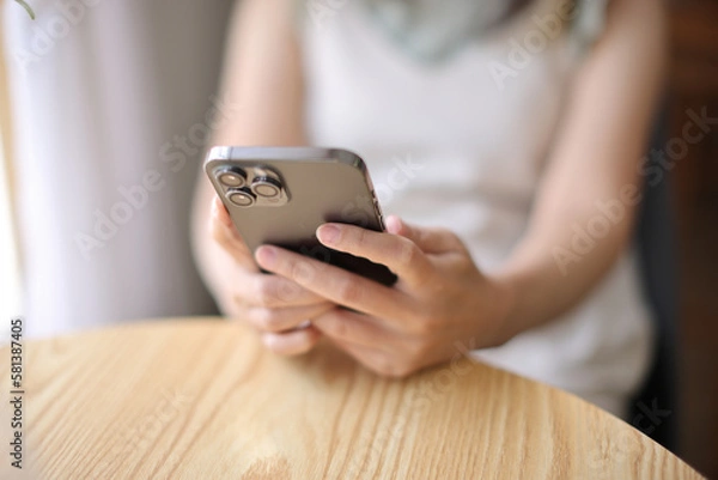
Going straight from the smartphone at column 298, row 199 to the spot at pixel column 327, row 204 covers 1.4 centimeters.
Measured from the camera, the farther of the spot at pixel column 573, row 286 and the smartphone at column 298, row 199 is the spot at pixel column 573, row 286.
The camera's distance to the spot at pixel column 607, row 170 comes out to 72.0 centimeters.
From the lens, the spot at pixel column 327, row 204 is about 51.7 centimeters away.
